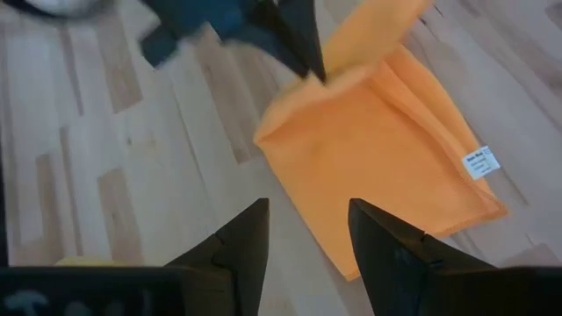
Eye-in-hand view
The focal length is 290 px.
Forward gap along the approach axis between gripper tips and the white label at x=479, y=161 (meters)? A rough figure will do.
About 0.14 meters along the axis.
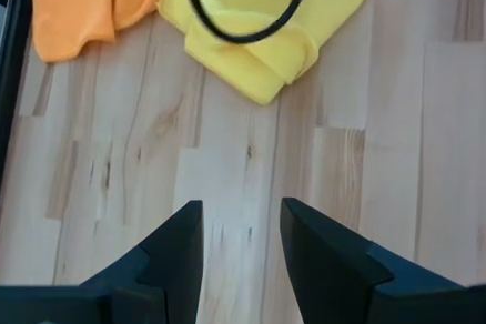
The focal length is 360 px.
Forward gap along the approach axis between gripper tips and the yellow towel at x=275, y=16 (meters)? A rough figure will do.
About 0.27 meters along the axis.
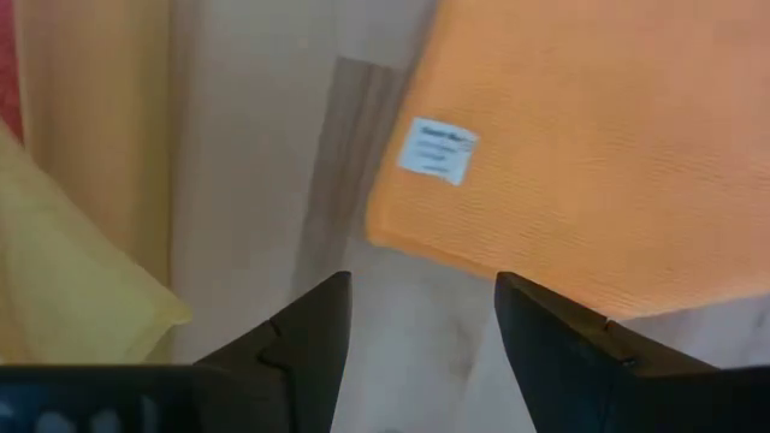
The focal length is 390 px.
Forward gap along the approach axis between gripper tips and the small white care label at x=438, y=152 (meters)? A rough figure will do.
About 0.06 meters along the axis.
